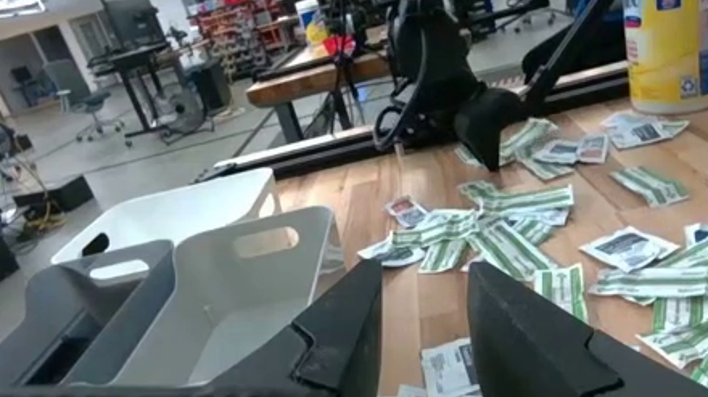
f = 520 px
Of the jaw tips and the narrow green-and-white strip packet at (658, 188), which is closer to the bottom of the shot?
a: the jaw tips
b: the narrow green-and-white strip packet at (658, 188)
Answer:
a
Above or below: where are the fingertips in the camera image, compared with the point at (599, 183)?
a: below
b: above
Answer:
a
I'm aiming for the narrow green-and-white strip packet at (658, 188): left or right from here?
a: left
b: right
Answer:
b
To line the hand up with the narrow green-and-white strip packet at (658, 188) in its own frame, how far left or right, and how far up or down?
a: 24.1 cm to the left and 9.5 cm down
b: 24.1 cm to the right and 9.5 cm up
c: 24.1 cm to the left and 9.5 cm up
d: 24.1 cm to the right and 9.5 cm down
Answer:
d
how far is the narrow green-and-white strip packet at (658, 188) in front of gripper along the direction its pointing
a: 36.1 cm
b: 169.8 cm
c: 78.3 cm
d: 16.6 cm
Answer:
a
